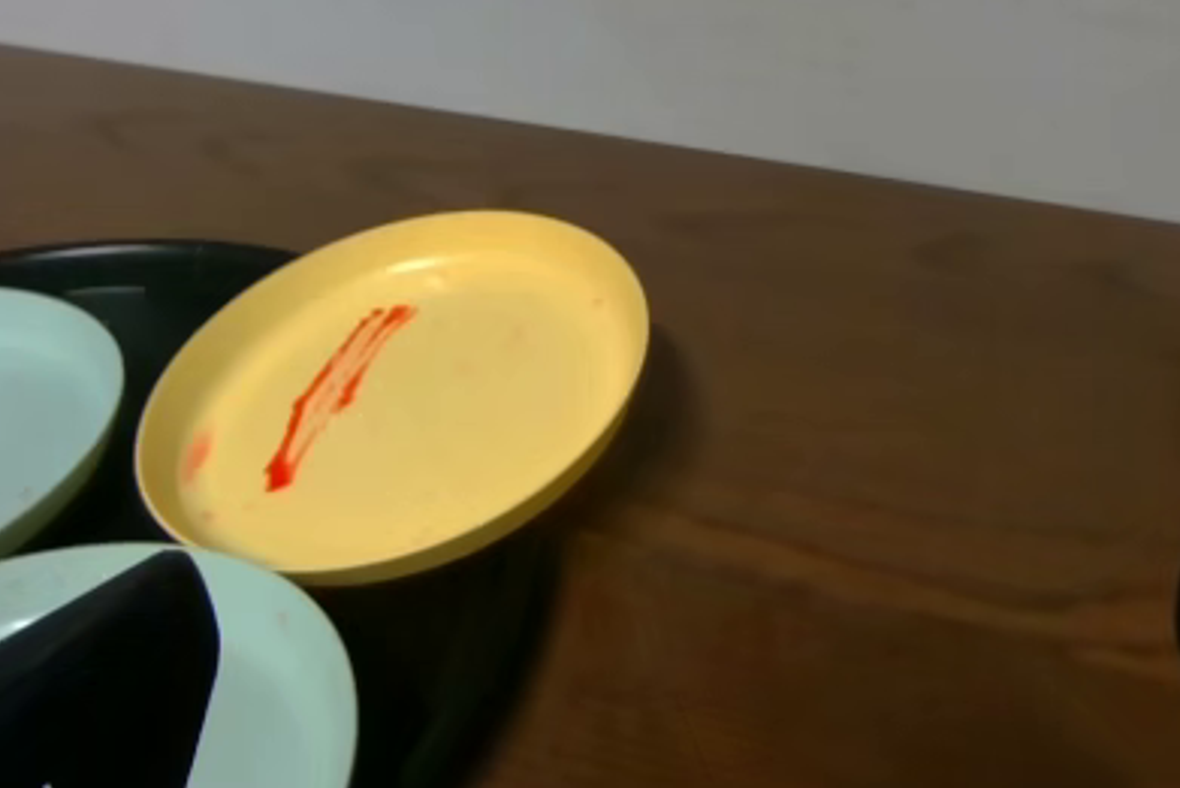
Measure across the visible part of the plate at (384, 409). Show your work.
Actual size ≈ 18.1 cm
Opposite edges: (145, 500), (644, 301)
Size in pixels = √((644 − 145)² + (500 − 301)²) = 537 px
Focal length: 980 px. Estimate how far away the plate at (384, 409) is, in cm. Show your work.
Depth = focal length × actual size / size in pixels = 980 × 18.1 / 537 = 33.0 cm
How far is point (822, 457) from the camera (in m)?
0.383
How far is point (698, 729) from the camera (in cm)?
27.8
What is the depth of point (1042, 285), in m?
0.508
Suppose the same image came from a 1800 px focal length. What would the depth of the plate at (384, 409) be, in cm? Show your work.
Depth = focal length × actual size / size in pixels = 1800 × 18.1 / 537 = 60.7 cm
